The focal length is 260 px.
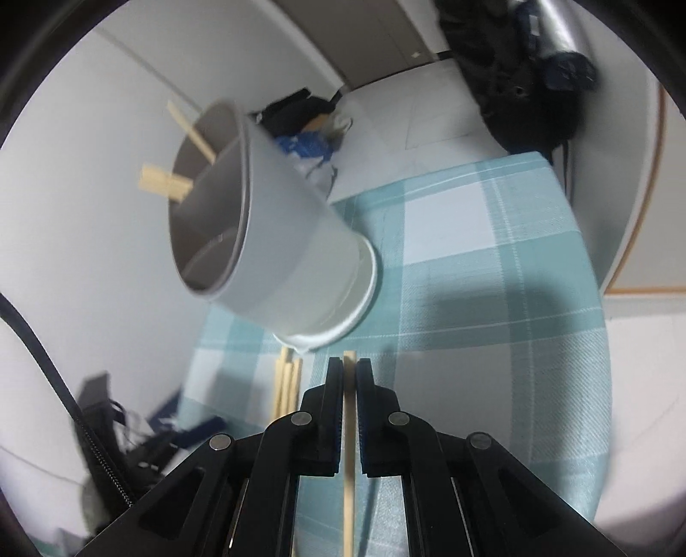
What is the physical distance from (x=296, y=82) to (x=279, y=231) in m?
2.140

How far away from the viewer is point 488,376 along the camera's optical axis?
0.437ft

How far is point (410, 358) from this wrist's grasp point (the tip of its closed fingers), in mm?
54

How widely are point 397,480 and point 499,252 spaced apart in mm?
164

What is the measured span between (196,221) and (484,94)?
40.5 centimetres

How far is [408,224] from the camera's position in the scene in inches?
8.77

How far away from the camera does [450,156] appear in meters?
0.846

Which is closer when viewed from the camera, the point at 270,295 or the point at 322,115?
the point at 270,295

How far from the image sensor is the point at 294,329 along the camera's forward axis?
0.186 meters

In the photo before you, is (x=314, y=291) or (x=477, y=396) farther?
(x=314, y=291)

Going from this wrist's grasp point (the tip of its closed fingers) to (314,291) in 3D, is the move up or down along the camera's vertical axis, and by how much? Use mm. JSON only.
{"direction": "up", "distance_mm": 40}

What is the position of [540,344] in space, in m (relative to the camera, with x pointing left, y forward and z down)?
(-0.109, 0.122, 0.027)

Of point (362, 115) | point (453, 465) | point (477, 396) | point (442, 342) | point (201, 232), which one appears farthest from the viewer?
point (362, 115)

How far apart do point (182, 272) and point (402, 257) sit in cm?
17.2

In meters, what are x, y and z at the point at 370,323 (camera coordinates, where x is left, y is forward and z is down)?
(-0.015, 0.198, 0.019)

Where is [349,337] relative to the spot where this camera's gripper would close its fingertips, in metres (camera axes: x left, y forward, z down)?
(0.002, 0.073, -0.006)

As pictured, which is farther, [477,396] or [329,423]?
[477,396]

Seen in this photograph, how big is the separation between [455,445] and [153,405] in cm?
116.5

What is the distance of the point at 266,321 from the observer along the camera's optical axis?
175 mm

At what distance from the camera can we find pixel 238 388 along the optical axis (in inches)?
9.73

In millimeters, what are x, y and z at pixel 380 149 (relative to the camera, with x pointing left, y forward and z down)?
(-142, 1118, -708)

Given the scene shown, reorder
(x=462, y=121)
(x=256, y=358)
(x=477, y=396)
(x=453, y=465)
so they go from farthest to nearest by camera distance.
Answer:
(x=462, y=121)
(x=256, y=358)
(x=477, y=396)
(x=453, y=465)

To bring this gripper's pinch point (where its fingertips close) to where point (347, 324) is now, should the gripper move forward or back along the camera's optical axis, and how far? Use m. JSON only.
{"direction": "forward", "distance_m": 0.062}

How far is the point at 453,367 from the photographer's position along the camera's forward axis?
148mm

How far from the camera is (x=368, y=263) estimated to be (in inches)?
7.91

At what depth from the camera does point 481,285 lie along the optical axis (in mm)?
161

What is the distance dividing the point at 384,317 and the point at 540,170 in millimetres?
187
